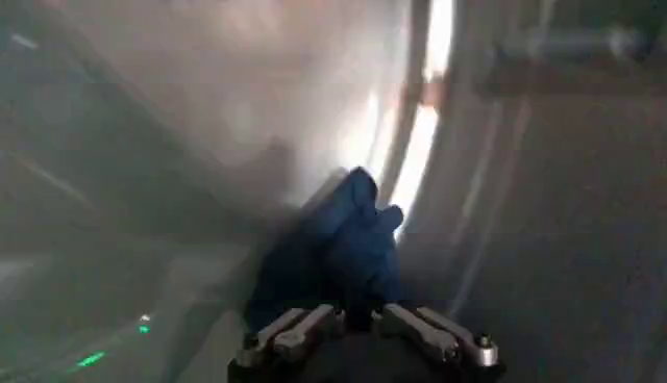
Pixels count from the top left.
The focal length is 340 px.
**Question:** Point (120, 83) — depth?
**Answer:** Its depth is about 5.7 in.

